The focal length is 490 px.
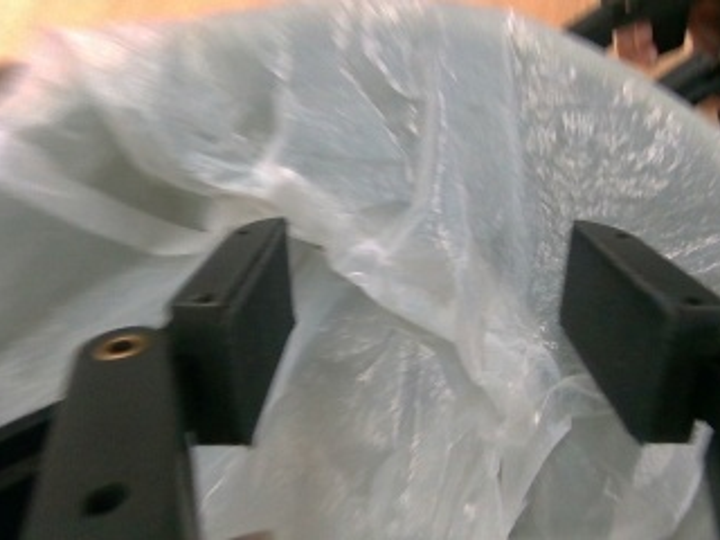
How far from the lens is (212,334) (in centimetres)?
7.7

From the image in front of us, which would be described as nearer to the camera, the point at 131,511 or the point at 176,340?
the point at 131,511

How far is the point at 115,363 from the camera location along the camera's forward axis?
7.3cm

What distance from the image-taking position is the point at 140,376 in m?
0.069

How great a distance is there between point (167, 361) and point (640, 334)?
0.075 meters

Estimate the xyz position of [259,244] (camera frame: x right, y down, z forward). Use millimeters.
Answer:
(-20, -5, 100)

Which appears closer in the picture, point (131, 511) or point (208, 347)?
point (131, 511)

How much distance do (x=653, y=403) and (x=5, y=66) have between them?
47.9 centimetres

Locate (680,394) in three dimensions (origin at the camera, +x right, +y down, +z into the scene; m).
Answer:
(0.051, 0.020, 0.074)

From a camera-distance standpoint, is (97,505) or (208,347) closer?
(97,505)

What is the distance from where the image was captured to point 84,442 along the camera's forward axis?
2.30 inches

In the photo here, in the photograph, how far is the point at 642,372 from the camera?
0.078m

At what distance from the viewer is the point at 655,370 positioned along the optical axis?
74mm

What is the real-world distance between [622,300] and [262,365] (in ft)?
0.218

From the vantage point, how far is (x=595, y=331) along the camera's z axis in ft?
0.306

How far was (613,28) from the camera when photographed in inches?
9.11
